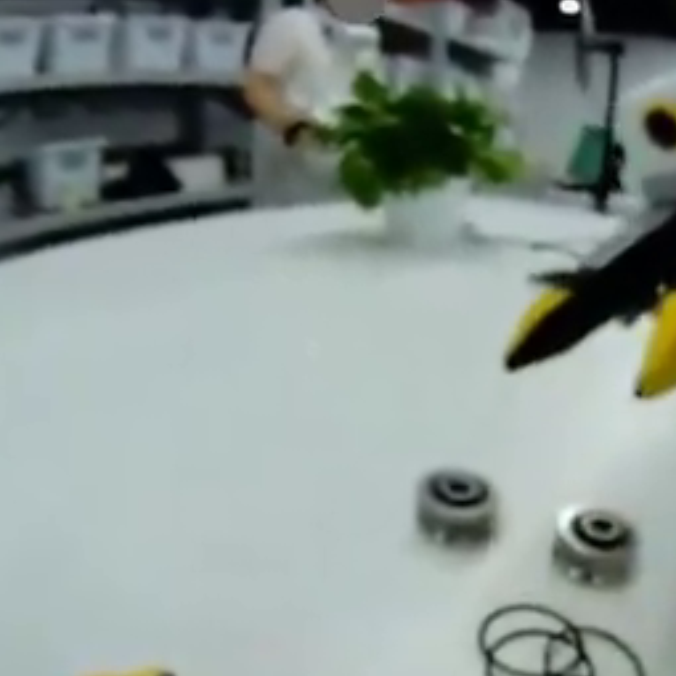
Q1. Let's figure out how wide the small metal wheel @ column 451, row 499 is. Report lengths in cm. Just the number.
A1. 3.9

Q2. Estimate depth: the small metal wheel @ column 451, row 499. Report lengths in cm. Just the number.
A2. 27.4

